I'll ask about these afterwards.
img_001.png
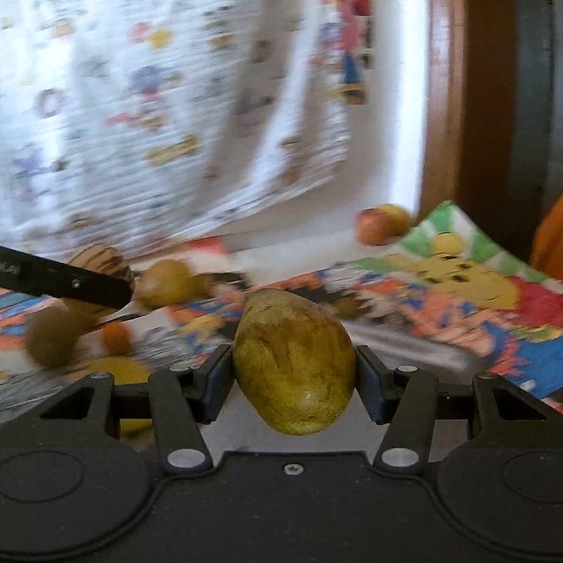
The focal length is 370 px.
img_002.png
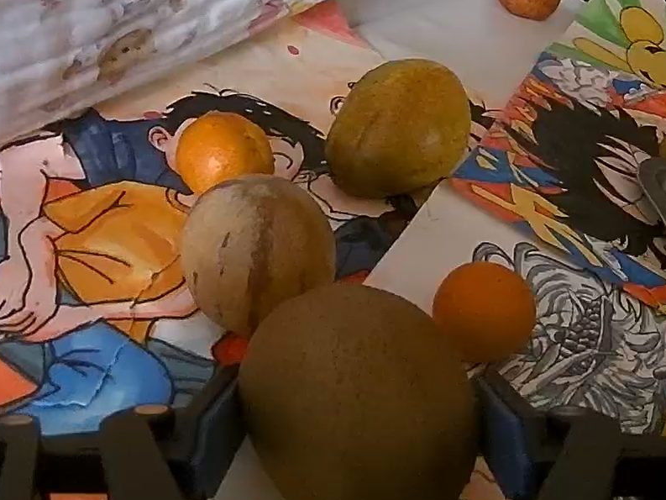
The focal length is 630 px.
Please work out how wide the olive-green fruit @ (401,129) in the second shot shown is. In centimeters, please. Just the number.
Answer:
6.1
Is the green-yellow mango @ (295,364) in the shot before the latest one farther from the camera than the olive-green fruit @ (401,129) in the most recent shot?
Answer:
no
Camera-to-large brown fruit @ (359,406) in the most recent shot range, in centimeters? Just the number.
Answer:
12.3
